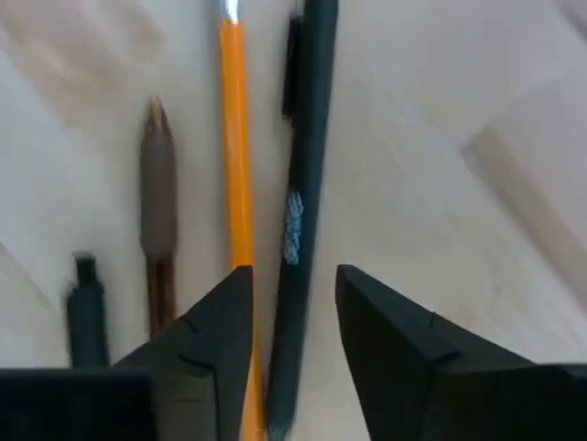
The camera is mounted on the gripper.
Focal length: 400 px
What's the depth of the orange pencil @ (231, 146) in this frame, in meters? Just the number.
0.119
pixel (508, 344) or pixel (234, 353) nearer to camera
pixel (234, 353)
How far is the brown pencil @ (157, 195) from me, looking through this camera, in meters? Just the number.
0.120
How much is the distance from the black pen @ (296, 184) to the orange pencil @ (231, 146), in meters? Just the number.
0.023
